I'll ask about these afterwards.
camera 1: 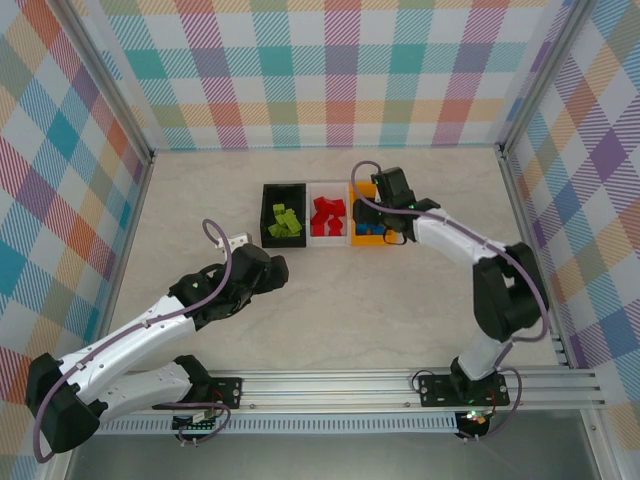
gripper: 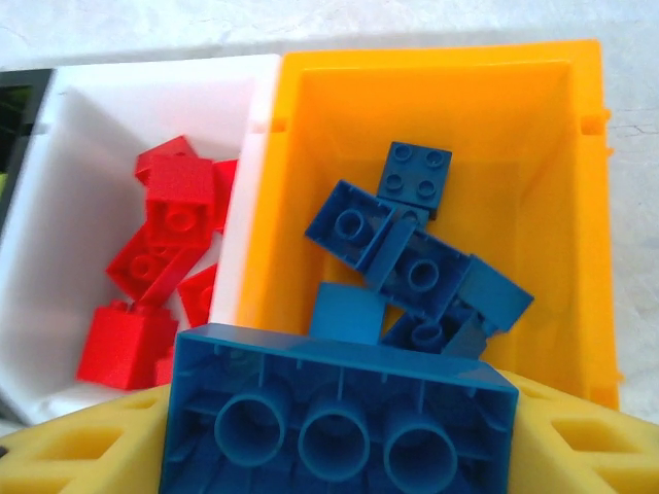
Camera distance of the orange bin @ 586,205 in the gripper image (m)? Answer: 0.130
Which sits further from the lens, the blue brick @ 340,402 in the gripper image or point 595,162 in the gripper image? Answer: point 595,162 in the gripper image
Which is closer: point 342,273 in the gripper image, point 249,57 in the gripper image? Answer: point 249,57 in the gripper image
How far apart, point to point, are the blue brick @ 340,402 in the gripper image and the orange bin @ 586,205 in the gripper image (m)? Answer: 0.107
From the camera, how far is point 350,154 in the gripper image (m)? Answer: 0.225
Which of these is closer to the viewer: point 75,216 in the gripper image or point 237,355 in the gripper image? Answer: point 237,355 in the gripper image
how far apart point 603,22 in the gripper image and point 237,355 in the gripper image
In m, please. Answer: 0.267
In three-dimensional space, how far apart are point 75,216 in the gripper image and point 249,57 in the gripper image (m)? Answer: 0.120
